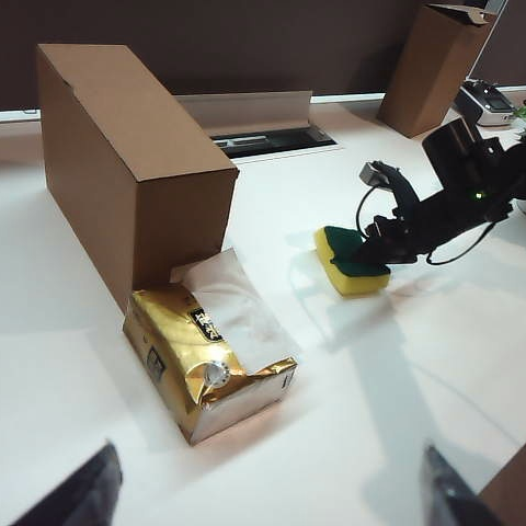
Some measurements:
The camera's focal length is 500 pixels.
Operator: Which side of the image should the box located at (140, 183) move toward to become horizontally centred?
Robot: Right
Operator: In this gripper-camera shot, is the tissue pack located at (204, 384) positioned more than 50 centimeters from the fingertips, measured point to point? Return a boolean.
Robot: False
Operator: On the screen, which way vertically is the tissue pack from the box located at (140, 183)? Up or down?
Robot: Down
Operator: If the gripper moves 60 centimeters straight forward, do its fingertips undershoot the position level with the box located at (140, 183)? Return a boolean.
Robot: False
